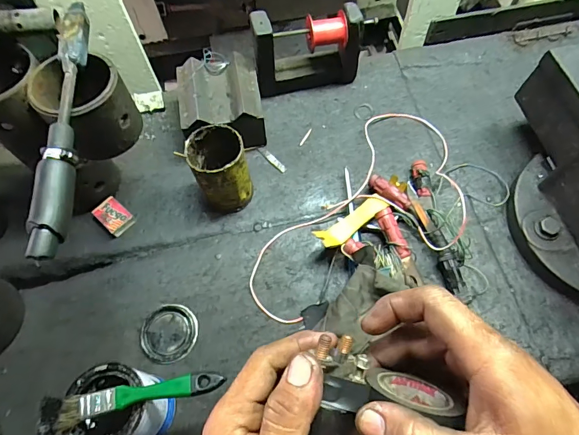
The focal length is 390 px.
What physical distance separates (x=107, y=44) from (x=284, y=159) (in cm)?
40.5

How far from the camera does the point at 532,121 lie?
585 mm

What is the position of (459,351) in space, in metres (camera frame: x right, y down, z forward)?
(0.085, 0.067, 0.194)

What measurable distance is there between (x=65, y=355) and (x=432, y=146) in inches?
24.44

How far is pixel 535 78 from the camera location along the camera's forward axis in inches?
21.97

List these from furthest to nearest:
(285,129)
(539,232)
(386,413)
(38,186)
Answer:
(285,129) → (539,232) → (38,186) → (386,413)

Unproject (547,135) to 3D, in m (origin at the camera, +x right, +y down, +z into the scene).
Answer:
(0.376, -0.119, 0.562)

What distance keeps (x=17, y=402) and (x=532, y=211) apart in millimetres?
726

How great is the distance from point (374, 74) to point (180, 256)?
46.0cm

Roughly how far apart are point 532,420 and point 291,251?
1.370 ft

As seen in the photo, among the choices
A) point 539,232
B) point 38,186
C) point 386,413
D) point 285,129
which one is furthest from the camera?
point 285,129

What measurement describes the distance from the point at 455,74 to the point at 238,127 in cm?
42.1

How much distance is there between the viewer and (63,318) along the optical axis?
0.555 meters

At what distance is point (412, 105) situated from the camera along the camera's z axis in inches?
26.75

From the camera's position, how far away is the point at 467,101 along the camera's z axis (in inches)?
26.91

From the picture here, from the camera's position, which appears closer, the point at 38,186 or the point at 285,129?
the point at 38,186

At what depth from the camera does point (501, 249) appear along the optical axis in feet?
1.826

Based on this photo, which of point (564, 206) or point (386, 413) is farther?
point (564, 206)

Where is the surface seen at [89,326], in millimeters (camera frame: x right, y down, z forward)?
(-274, 150, 547)

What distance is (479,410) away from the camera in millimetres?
185

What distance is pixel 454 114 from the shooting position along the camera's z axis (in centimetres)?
67.4

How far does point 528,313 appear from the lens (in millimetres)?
516
